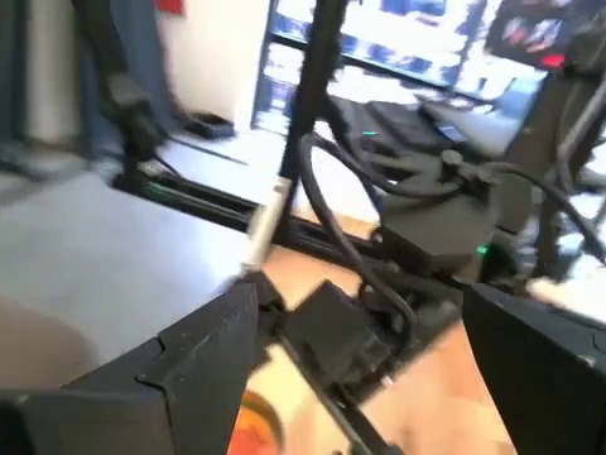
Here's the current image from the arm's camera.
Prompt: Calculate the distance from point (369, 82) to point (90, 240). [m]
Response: 2.534 m

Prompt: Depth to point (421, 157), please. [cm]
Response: 102.1 cm

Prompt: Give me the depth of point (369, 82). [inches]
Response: 136.3 in

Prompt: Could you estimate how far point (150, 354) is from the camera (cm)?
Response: 6.9 cm

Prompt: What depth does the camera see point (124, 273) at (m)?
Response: 1.774 m

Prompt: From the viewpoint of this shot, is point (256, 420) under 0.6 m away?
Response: Yes

